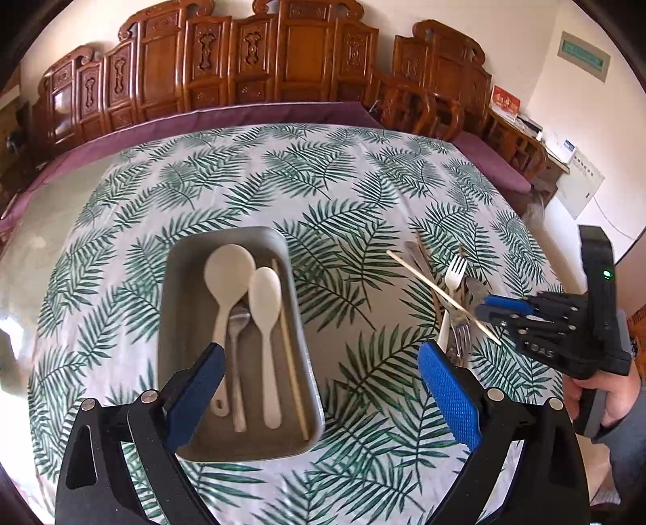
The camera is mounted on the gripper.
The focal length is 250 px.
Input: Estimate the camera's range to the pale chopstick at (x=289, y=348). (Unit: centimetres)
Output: 22.9 centimetres.
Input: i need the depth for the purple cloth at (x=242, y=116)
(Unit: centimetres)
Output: 80.5 centimetres.
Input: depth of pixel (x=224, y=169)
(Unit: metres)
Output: 0.390 metres.
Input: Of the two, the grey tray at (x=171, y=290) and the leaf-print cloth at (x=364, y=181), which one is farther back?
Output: The leaf-print cloth.
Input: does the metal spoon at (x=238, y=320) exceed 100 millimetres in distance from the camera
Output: Yes.
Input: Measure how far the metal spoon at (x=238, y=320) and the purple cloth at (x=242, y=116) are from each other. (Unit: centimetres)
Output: 91.6 centimetres.
